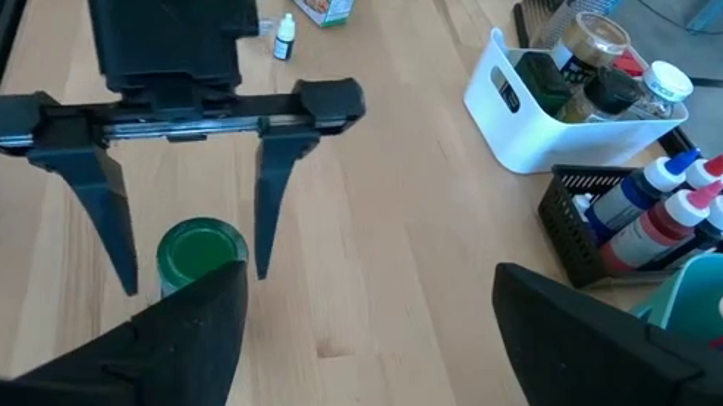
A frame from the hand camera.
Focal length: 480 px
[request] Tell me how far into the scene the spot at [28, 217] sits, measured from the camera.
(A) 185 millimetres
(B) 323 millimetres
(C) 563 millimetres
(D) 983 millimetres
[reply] (B)
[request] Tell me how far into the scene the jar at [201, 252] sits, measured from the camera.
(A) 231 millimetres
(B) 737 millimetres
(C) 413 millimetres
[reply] (A)
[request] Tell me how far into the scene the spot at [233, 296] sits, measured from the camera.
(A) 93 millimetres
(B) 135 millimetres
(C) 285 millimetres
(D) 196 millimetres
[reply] (A)
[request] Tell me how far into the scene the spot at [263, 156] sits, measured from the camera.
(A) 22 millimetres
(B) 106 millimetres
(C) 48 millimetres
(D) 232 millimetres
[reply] (D)
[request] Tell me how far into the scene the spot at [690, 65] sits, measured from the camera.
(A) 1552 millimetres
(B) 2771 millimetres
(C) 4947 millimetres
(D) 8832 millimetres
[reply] (B)
